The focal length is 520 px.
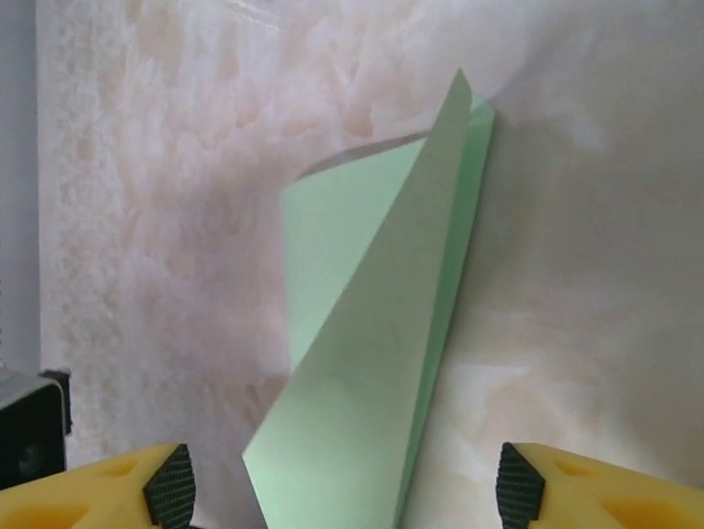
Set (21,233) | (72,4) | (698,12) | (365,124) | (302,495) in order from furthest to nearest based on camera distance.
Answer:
(21,233) > (72,4) > (365,124) > (302,495) > (698,12)

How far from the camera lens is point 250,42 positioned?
8.25 inches

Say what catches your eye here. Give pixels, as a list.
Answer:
- paper (370, 348)

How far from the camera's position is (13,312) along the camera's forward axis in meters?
0.602

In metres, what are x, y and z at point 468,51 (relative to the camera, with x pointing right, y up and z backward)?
(0.029, 0.052, -0.128)

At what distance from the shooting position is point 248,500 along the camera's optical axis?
0.695 feet

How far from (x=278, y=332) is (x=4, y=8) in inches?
25.91

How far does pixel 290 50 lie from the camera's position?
18.7 centimetres

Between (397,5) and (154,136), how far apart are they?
19.4 cm

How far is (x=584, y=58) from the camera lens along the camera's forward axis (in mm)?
105

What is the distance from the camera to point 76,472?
0.252 ft

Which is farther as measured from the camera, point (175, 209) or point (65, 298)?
point (65, 298)

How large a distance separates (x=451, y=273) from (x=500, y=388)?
0.099 feet

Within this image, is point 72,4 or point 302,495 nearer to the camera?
point 302,495

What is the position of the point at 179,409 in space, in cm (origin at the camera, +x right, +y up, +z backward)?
(-9.1, -7.7, -26.8)

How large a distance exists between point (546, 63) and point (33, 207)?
2.186 ft

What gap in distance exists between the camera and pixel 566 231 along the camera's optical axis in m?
0.108

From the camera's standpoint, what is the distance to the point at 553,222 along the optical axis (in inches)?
4.36
